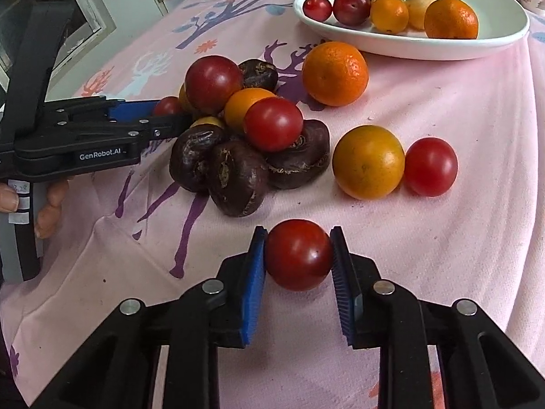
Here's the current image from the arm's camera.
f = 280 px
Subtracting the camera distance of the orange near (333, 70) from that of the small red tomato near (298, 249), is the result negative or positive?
negative
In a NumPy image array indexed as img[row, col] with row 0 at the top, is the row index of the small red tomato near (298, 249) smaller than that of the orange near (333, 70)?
no
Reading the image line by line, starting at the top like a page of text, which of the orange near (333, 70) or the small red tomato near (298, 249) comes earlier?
the orange
